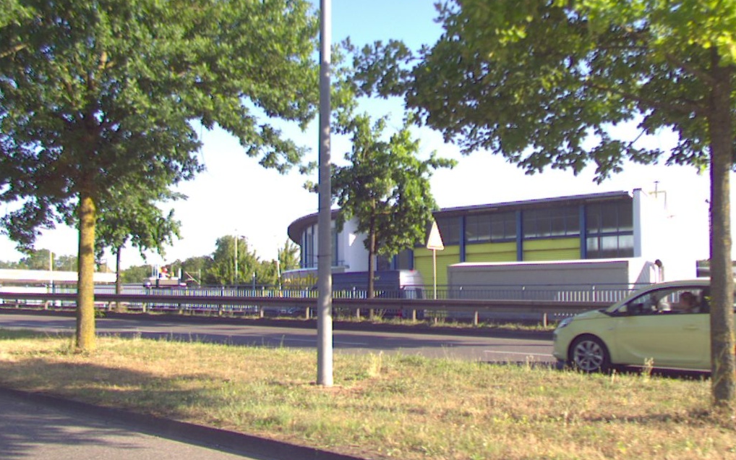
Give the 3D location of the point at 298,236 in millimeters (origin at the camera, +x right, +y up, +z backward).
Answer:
(-4252, -422, -44131)

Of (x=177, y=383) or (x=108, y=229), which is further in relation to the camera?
(x=108, y=229)

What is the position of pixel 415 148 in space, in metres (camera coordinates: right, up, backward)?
(1.40, 2.32, -21.47)

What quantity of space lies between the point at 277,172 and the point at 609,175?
620cm

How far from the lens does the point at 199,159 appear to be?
12.2 meters

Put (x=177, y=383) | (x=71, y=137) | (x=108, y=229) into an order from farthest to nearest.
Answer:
(x=108, y=229)
(x=71, y=137)
(x=177, y=383)

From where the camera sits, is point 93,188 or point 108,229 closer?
point 93,188

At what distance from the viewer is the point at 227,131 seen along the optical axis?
535 inches

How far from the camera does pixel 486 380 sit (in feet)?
31.5

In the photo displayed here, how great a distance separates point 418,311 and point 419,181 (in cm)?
385

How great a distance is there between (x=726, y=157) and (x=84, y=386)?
25.4 ft

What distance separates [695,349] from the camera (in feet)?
32.9

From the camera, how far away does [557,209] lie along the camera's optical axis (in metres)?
33.7

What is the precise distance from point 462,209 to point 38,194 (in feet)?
81.5

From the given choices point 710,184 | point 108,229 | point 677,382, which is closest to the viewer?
point 710,184

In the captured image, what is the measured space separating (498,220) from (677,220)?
9600mm

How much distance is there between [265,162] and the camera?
485 inches

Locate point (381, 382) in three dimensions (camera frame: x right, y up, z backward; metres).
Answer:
(0.18, -1.98, -9.50)

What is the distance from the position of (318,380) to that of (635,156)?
5003mm

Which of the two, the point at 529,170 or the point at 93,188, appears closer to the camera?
the point at 529,170

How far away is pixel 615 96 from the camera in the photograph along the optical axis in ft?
20.7

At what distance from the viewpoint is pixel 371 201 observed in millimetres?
20777

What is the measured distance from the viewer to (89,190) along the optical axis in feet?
43.9
